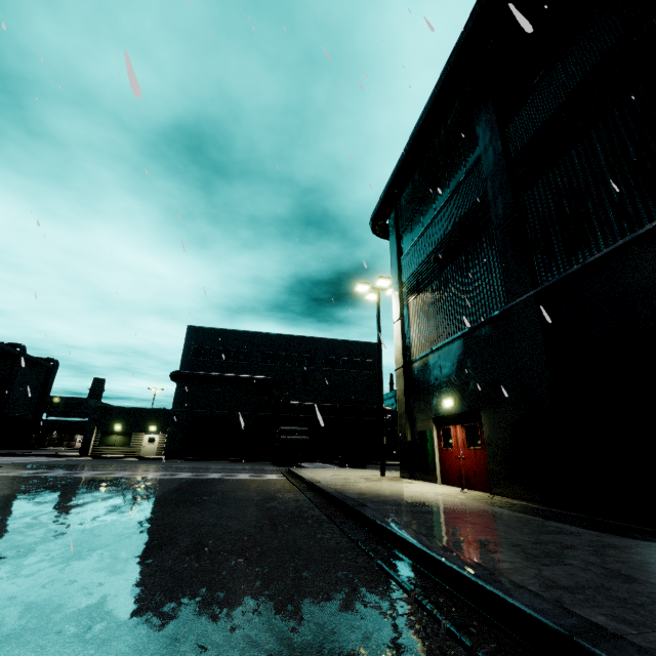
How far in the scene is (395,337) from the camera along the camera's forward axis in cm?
1691

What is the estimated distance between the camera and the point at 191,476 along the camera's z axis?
1566cm

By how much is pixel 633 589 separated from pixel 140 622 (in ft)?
13.4

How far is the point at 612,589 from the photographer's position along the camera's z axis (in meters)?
2.78

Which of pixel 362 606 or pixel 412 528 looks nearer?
pixel 362 606

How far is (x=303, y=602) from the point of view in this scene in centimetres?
300

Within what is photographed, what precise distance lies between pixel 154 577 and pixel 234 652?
5.80 ft

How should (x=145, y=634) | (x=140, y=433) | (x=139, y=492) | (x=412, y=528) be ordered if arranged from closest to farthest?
(x=145, y=634)
(x=412, y=528)
(x=139, y=492)
(x=140, y=433)

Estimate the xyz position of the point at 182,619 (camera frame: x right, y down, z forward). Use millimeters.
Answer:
(-1166, 2344, 2637)

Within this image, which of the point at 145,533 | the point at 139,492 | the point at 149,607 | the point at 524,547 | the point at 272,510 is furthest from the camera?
the point at 139,492

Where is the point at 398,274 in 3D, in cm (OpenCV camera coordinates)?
(372, -285, 1738)

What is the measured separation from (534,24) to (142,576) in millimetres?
15096

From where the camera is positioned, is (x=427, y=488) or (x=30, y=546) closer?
(x=30, y=546)

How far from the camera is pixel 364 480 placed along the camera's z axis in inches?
508

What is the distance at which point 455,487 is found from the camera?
1113 cm

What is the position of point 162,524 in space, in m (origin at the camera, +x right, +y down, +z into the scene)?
(-2.95, 3.49, 5.84)

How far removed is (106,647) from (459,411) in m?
10.8

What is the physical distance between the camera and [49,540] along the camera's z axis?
4660mm

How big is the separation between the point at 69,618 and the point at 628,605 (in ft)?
14.3

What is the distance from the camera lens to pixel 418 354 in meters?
14.6

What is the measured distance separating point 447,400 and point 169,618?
10.6m

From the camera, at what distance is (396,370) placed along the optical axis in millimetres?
16281

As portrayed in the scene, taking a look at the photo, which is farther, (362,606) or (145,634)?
(362,606)
